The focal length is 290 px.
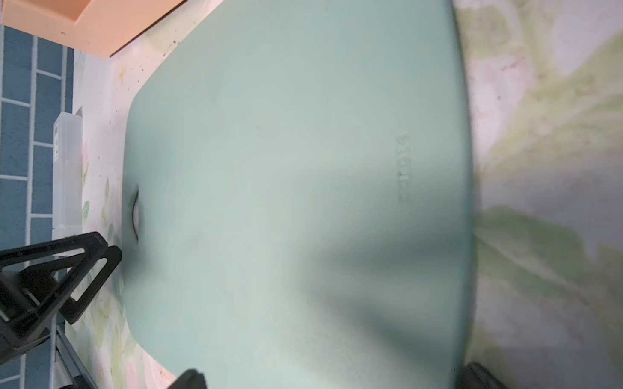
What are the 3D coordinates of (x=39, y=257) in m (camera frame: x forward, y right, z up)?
(0.247, -0.226, -0.050)

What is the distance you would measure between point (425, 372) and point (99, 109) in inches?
20.01

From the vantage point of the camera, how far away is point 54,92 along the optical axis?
60.3 centimetres

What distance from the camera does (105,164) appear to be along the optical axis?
40.5 cm

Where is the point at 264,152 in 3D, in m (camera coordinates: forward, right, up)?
(0.163, -0.026, 0.021)

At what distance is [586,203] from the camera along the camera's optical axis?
2.97 inches

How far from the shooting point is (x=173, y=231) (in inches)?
9.25

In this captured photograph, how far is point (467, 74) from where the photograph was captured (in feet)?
0.32

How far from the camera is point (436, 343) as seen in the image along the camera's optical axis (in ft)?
0.32

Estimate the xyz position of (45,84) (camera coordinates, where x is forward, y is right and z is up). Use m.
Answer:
(0.594, -0.516, 0.197)

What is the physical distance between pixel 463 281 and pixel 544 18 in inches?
3.07

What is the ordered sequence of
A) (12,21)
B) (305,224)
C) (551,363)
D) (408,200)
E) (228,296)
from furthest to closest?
1. (12,21)
2. (228,296)
3. (305,224)
4. (408,200)
5. (551,363)

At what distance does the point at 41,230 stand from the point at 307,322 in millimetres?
685

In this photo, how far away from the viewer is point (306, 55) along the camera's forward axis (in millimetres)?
147

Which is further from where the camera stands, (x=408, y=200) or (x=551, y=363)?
(x=408, y=200)

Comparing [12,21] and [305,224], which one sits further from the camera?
[12,21]

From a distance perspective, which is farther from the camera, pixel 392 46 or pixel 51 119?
pixel 51 119

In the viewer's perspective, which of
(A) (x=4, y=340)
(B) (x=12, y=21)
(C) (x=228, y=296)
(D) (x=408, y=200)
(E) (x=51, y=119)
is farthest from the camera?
(E) (x=51, y=119)

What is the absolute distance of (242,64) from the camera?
18.3 centimetres

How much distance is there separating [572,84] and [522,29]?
2.2 cm

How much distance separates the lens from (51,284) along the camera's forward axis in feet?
0.80

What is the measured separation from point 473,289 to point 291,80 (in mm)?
121

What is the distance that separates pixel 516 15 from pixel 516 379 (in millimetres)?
104
